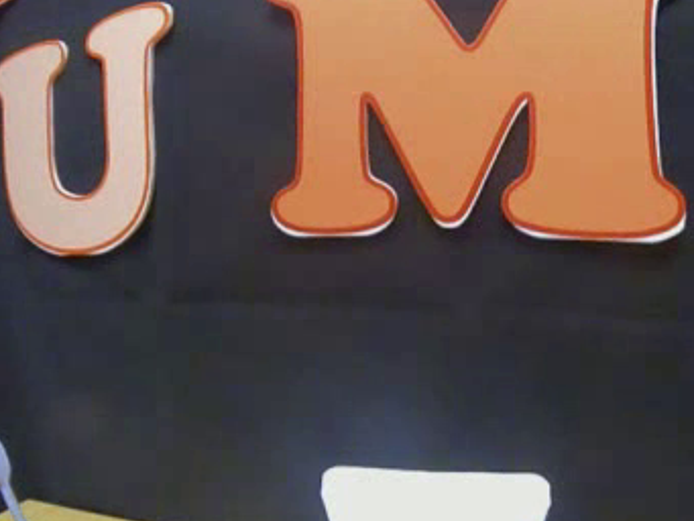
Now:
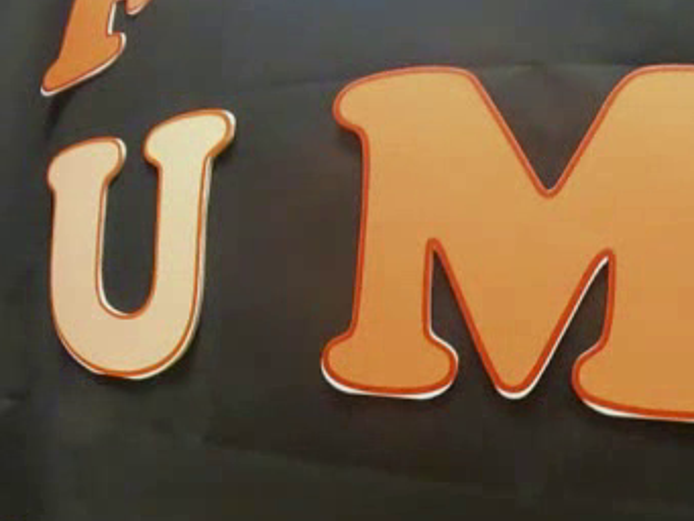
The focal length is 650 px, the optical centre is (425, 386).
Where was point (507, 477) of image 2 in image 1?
[452, 306]
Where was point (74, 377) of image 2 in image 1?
[36, 263]
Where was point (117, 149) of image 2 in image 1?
[58, 50]
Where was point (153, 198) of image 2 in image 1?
[99, 88]
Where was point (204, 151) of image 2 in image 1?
[145, 40]
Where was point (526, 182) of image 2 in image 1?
[448, 39]
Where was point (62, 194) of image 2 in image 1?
[8, 97]
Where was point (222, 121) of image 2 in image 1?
[160, 11]
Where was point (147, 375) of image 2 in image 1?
[107, 249]
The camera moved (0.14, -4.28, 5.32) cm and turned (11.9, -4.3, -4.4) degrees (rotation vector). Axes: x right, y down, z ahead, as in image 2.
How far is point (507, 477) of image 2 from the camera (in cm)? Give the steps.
Match in image 1: (452, 306)
Lens distortion: too large to triangulate
Depth by eye ≈ 51.9 cm
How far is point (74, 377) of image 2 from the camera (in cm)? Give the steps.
Match in image 1: (36, 263)
Lens distortion: too large to triangulate
Depth by eye ≈ 70.8 cm
